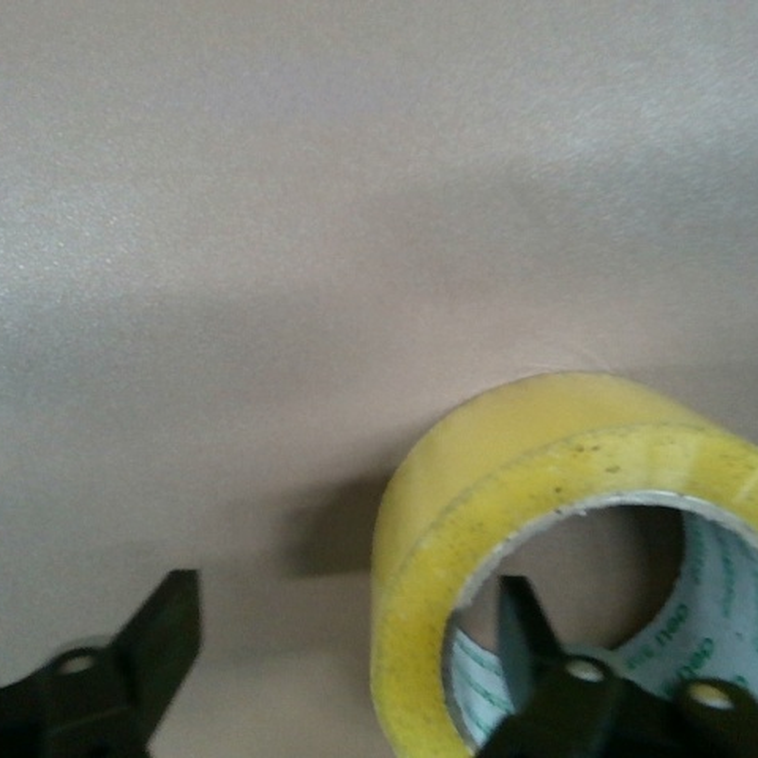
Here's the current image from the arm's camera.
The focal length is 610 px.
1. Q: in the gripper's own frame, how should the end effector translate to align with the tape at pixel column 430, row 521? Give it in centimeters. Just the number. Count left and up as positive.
-1.9, +3.9
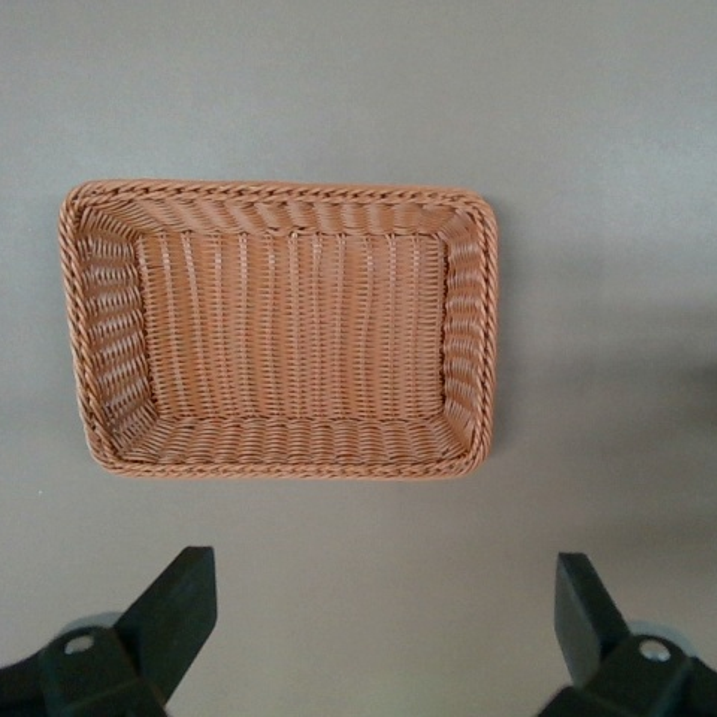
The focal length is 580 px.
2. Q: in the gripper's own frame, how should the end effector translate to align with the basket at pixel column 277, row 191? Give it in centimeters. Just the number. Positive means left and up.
+10.5, +17.2
